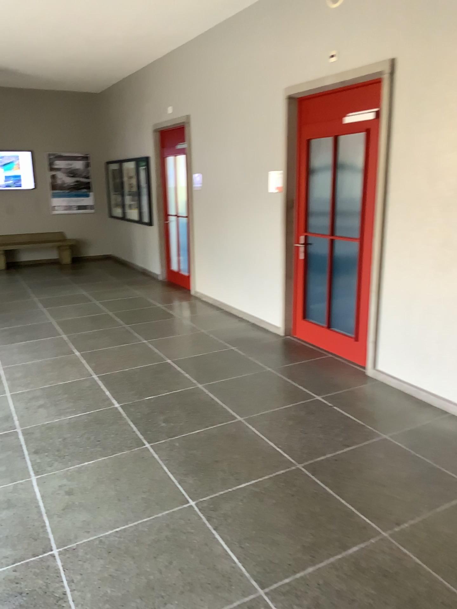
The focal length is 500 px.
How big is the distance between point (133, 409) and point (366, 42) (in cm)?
328

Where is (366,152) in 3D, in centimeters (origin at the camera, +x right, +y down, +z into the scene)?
(113, -119, 411)

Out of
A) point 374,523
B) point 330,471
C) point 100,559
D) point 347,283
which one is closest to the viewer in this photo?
point 100,559

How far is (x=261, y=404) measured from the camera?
374 cm

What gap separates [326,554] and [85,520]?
116cm

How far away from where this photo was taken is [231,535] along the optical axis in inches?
93.5

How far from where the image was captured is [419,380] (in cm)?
380

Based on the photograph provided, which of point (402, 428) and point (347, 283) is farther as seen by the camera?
point (347, 283)

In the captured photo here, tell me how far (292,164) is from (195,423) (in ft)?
8.65

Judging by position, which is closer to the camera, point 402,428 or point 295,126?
point 402,428

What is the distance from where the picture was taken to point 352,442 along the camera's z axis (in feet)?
10.4

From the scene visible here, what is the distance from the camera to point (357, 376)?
13.9 ft

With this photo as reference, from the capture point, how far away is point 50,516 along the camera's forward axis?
2.53 m

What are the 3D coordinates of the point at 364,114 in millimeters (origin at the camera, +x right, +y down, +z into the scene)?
(1119, -1504, 4129)

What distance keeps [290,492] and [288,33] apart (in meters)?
3.93

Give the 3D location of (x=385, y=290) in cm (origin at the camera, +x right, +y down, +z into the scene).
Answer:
(126, -6, 402)

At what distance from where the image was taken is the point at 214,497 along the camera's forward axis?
266 centimetres

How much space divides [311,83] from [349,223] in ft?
4.15

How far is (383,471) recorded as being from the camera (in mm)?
2859

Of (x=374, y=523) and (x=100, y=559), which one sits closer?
(x=100, y=559)

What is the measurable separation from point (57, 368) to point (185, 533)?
2.53m

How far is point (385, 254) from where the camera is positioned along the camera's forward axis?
3980 mm

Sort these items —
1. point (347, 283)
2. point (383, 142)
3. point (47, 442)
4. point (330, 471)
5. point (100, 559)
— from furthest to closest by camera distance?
point (347, 283), point (383, 142), point (47, 442), point (330, 471), point (100, 559)
